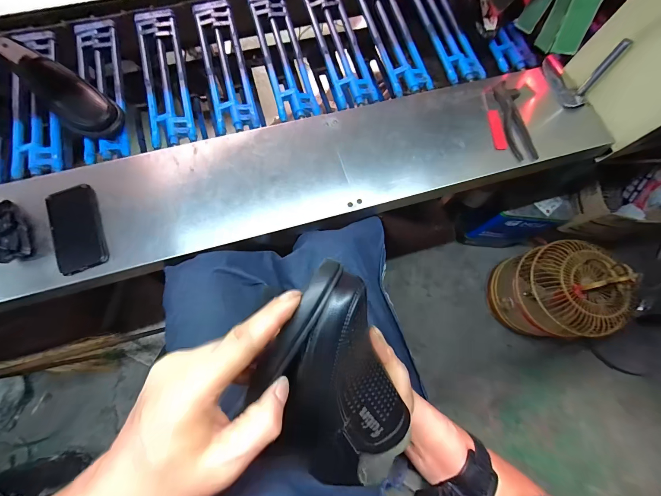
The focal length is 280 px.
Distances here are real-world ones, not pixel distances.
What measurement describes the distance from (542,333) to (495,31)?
3.359ft

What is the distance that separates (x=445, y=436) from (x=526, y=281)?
1.050 meters

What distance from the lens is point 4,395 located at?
41.49 inches

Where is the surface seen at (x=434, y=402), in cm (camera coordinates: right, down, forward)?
(45.7, 67.3, 122.7)

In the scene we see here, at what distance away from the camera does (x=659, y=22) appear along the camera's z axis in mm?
496

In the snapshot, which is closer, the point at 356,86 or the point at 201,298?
the point at 201,298

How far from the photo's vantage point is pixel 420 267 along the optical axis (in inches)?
52.44

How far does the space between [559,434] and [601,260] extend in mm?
797

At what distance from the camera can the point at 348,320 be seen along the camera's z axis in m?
0.193

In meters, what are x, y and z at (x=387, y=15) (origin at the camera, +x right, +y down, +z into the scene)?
(0.155, -0.632, 0.763)

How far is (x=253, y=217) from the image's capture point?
21.35 inches

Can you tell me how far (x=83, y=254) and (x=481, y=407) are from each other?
140.8cm

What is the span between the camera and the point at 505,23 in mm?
762

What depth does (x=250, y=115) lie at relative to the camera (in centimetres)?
64.5

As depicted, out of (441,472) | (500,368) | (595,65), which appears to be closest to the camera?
(441,472)

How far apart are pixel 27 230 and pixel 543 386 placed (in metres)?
1.728

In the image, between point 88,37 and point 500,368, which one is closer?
point 88,37

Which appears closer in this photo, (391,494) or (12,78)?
(391,494)

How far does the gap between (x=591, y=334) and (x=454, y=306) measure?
453 millimetres

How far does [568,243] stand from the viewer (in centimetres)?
102.8

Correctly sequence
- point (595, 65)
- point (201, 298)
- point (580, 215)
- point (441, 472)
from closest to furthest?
point (441, 472) < point (201, 298) < point (595, 65) < point (580, 215)

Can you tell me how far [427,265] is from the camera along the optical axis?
1.333 metres

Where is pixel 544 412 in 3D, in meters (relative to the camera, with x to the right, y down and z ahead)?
(0.905, 0.695, 1.187)
